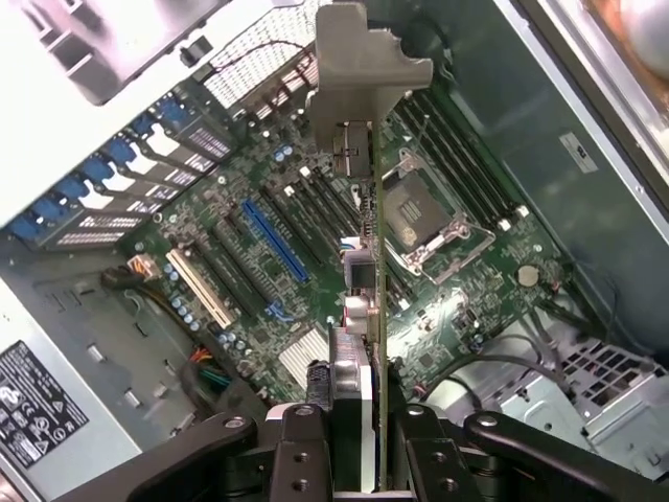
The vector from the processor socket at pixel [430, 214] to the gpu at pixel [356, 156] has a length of 27 cm.
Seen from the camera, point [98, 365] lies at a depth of 27 cm.
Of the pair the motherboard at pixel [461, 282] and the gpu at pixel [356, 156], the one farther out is the motherboard.
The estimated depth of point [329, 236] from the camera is 38 cm.
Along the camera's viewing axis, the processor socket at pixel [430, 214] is 38 cm out.
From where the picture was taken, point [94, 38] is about 39 cm away.
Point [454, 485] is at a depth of 8 cm.
